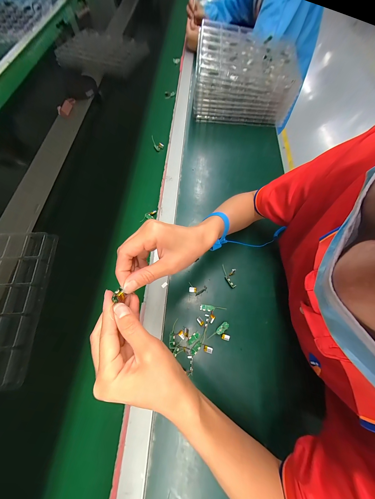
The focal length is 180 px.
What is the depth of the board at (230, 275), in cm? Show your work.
Edge pixels: (223, 264), (233, 288)
Physical size ≈ 5.7 cm
Apparent size = √((233 - 223)² + (288 - 264)²) = 26 px
Depth = focal length × physical size / apparent size = 180 × 5.7 / 26 = 39.5 cm
